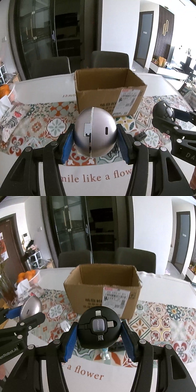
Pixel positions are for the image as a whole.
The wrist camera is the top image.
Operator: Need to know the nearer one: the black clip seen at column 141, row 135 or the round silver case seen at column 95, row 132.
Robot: round silver case
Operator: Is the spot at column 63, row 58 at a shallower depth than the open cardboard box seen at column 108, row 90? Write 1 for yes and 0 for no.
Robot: 0
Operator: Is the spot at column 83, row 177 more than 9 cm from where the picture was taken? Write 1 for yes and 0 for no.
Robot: 1
